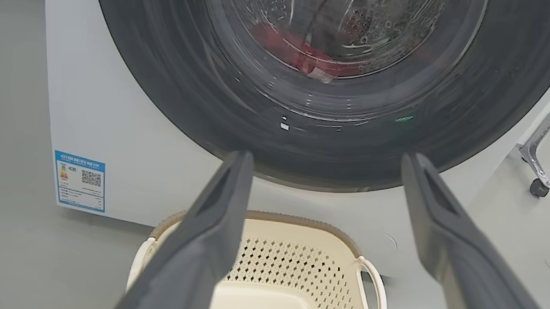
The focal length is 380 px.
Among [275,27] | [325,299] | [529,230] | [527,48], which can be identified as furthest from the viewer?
[529,230]

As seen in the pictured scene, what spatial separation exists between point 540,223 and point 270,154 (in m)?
0.905

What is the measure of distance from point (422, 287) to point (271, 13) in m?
0.545

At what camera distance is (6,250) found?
1.792 ft

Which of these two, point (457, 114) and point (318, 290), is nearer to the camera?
point (457, 114)

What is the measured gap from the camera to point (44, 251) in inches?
21.95

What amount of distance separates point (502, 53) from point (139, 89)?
15.44 inches

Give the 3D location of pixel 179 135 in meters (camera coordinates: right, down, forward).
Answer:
(-0.113, -0.023, 0.476)

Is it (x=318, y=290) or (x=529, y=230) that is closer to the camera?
(x=318, y=290)

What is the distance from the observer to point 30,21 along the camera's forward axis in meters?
0.913

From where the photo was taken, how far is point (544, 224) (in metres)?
0.958

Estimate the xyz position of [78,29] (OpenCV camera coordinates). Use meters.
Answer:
(-0.201, -0.128, 0.401)

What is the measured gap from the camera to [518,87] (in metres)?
0.351

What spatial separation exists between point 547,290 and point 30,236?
95.7cm

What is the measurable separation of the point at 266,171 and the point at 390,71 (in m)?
0.192

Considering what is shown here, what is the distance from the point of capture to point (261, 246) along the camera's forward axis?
0.543 meters

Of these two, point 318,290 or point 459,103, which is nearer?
point 459,103

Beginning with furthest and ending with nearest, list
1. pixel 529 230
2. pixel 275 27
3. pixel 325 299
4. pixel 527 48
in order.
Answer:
pixel 529 230
pixel 325 299
pixel 275 27
pixel 527 48

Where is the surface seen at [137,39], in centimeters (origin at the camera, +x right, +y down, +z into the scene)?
(-13.1, -11.0, 37.1)

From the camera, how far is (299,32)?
43.8cm

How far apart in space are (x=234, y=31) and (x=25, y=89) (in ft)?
1.820

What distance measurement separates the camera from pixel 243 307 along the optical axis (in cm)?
56.5

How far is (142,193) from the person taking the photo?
0.549 m
